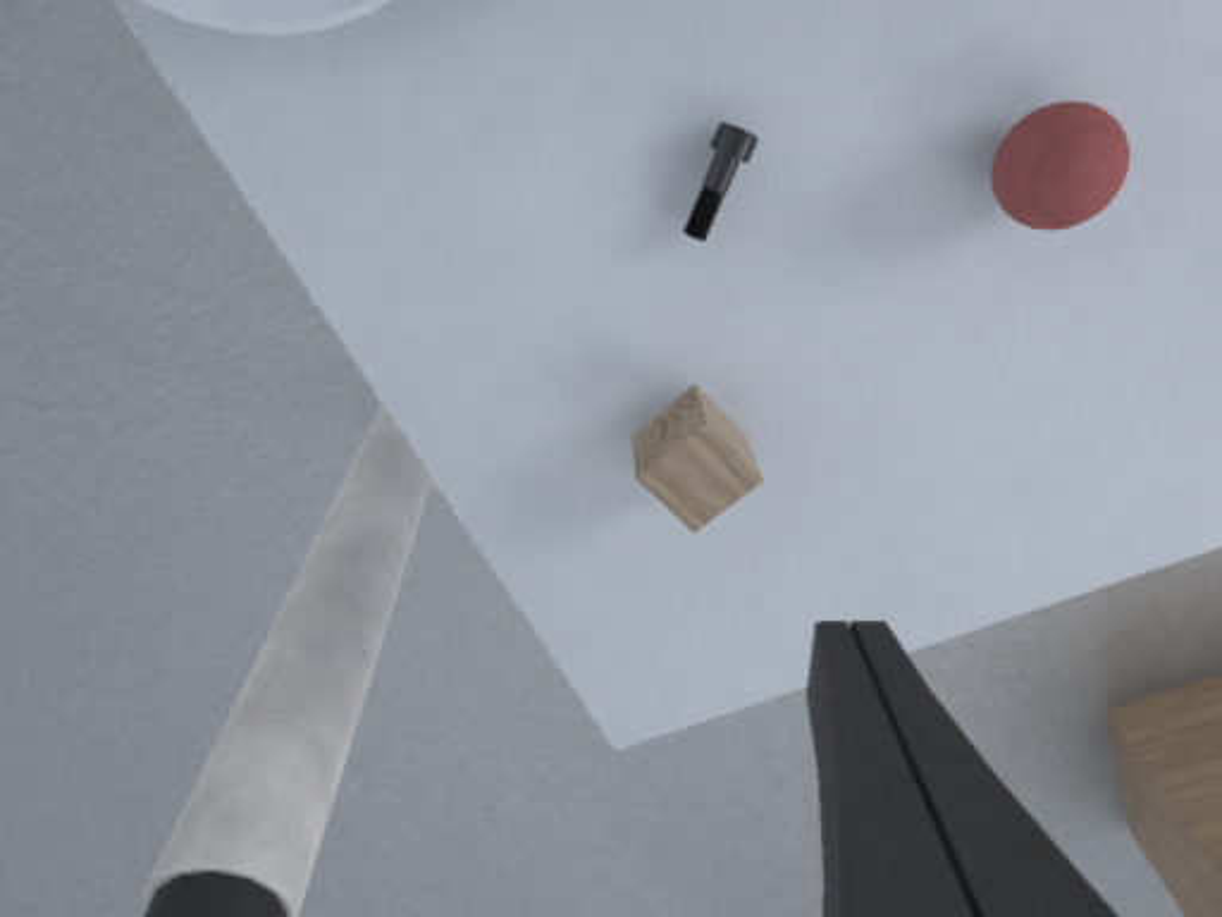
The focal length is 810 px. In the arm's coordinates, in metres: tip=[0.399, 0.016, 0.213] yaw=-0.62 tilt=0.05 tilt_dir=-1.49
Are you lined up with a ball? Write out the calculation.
Ball: at (1060, 165)
Where the gripper would land: (679, 238)
Gap right in the image ~ 0.121 m
Gap up in the image ~ 0.031 m
Image right, in the arm's axes = (cos(yaw), sin(yaw)) = (cos(-0.62), sin(-0.62)) = (0.814, -0.581)
Image up, in the arm's axes = (-sin(yaw), cos(yaw)) = (0.581, 0.814)
Move = gap right * image right + gap up * image up = 0.121 * (0.814, -0.581) + 0.031 * (0.581, 0.814) = (0.117, -0.045) m
New position = tip + move = (0.399, 0.016) + (0.117, -0.045) = (0.516, -0.029) m
Length of the move = sqrt(0.117**2 + (-0.045)**2) = 0.125 m
Lined up (within 0.02 m)? 0.125 >= 0.02, so no
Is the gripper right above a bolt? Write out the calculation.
Bolt: at (719, 175)
Where the gripper would land: (679, 238)
Gap right in the image ~ 0.012 m
Gap up in the image ~ 0.026 m
Image right, in the arm's axes = (cos(yaw), sin(yaw)) = (cos(-0.62), sin(-0.62)) = (0.814, -0.581)
Image up, in the arm's axes = (-sin(yaw), cos(yaw)) = (0.581, 0.814)
Move = gap right * image right + gap up * image up = 0.012 * (0.814, -0.581) + 0.026 * (0.581, 0.814) = (0.025, 0.014) m
New position = tip + move = (0.399, 0.016) + (0.025, 0.014) = (0.424, 0.030) m
Length of the move = sqrt(0.025**2 + 0.014**2) = 0.029 m
Lined up (within 0.02 m)? 0.029 >= 0.02, so no
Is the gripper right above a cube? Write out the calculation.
Cube: at (695, 459)
Where the gripper would land: (679, 238)
Gap right in the image ~ 0.004 m
Gap up in the image ~ -0.078 m
Image right, in the arm's axes = (cos(yaw), sin(yaw)) = (cos(-0.62), sin(-0.62)) = (0.814, -0.581)
Image up, in the arm's axes = (-sin(yaw), cos(yaw)) = (0.581, 0.814)
Move = gap right * image right + gap up * image up = 0.004 * (0.814, -0.581) + (-0.078) * (0.581, 0.814) = (-0.042, -0.066) m
New position = tip + move = (0.399, 0.016) + (-0.042, -0.066) = (0.357, -0.050) m
Length of the move = sqrt((-0.042)**2 + (-0.066)**2) = 0.078 m
Lined up (within 0.02 m)? 0.078 >= 0.02, so no
